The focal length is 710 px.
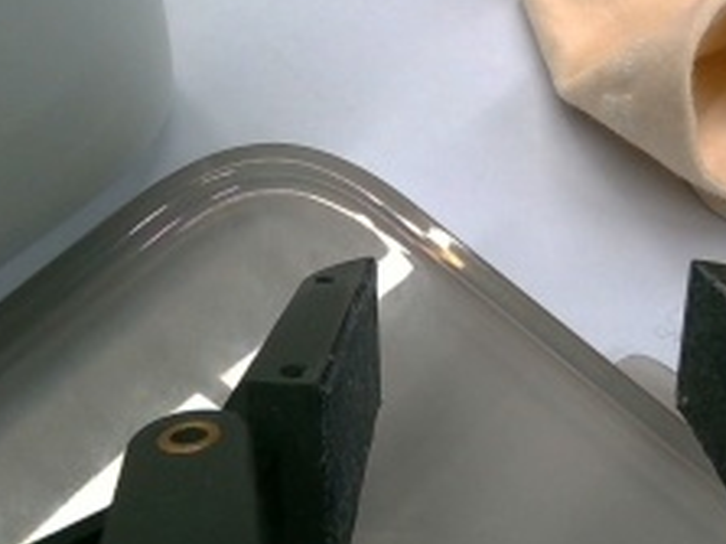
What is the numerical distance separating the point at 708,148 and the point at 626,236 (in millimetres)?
26

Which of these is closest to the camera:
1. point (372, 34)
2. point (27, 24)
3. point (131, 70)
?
point (27, 24)

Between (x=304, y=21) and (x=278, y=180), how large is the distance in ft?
0.16

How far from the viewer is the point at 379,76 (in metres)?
0.18

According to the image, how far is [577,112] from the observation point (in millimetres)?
175

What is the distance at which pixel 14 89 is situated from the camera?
4.62 inches

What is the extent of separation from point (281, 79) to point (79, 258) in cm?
6.2

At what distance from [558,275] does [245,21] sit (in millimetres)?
99

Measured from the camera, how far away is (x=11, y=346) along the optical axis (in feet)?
0.46

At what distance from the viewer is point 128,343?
0.467ft

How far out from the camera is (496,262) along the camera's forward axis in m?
0.15

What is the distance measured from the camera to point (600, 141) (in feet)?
0.56

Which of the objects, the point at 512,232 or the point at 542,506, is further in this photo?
the point at 512,232

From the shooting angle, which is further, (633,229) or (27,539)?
(633,229)

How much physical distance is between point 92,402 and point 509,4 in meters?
0.14

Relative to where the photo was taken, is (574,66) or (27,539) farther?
(574,66)

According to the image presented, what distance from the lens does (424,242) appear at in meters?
0.16

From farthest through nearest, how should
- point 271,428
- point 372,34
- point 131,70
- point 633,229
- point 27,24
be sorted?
1. point 372,34
2. point 633,229
3. point 131,70
4. point 27,24
5. point 271,428

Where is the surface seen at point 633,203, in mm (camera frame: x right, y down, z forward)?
(65, -17, 164)

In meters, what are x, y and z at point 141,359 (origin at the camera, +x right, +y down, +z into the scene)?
(-0.042, 0.017, 0.141)

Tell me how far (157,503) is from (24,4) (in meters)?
0.08

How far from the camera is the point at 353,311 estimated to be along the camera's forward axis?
0.308 ft

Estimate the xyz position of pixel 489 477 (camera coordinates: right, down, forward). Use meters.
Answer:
(0.025, 0.040, 0.133)
